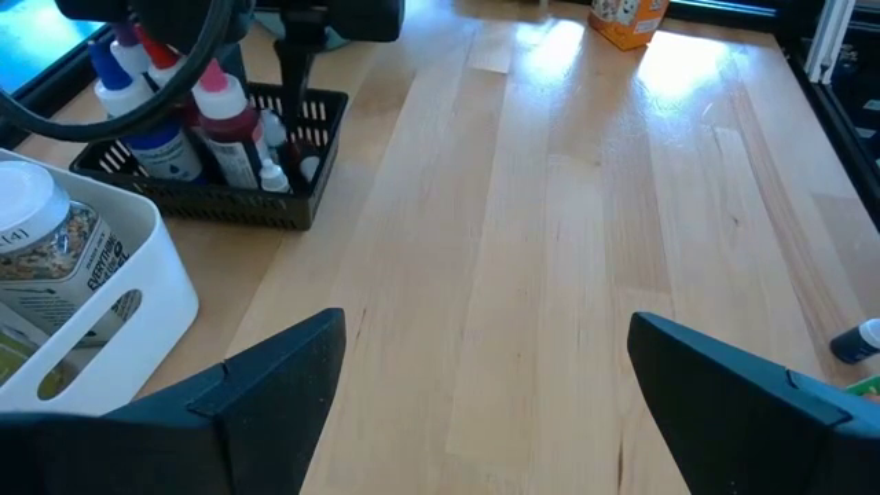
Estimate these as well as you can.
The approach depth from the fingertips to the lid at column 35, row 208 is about 0.086 m.
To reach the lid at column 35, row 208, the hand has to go left.
